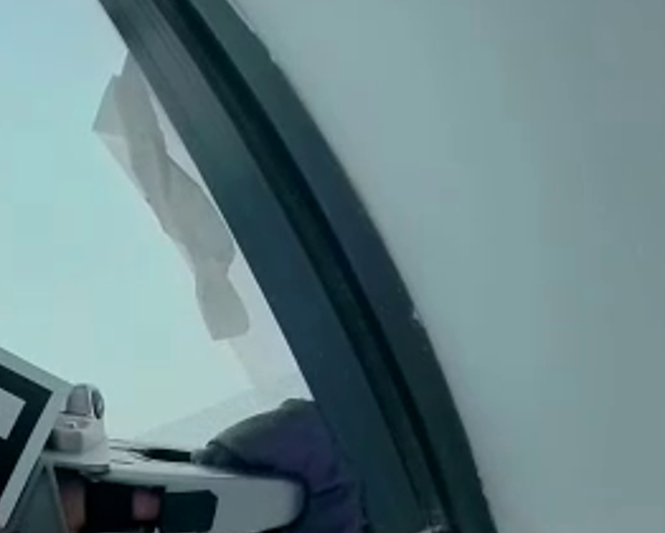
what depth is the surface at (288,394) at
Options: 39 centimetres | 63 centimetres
39 centimetres

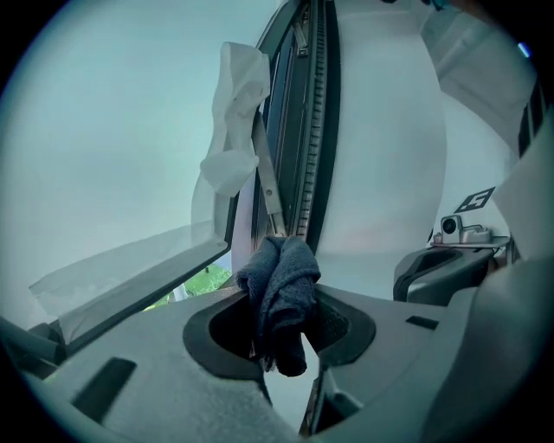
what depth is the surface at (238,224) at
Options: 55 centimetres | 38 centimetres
38 centimetres

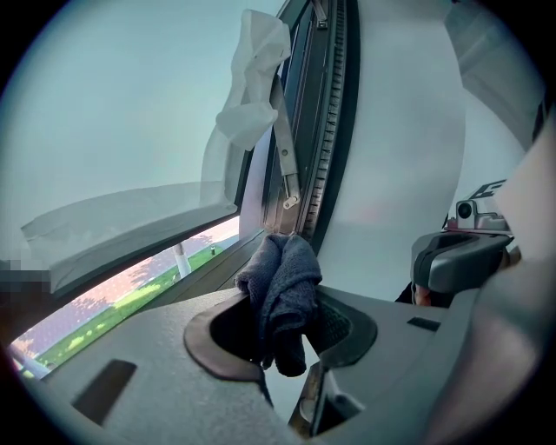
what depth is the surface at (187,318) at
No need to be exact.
5 centimetres

